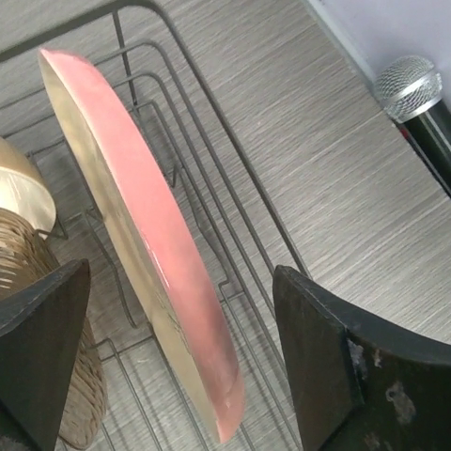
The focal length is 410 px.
> How far must the arm move sideways so the gripper is aligned with the big plate @ (143, 216)?
Left: 9 millimeters
> Compute the depth of the big plate @ (143, 216) in camera coordinates.
118 millimeters
